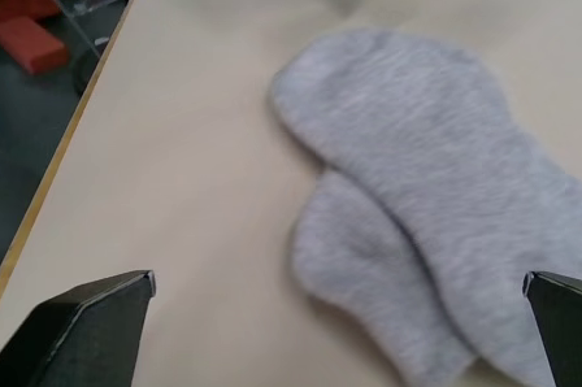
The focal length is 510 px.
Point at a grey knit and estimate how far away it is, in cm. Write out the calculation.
Pixel: (355, 261)
Opposite edges: (304, 209), (464, 369)
Apparent size = √((464 - 304)² + (369 - 209)²) = 226 px
Physical size ≈ 6.8 cm
Distance from the camera = focal length × physical size / apparent size = 510 × 6.8 / 226 = 15.3 cm
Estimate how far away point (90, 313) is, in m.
0.075
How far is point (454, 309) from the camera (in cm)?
14.0
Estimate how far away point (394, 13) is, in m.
0.252
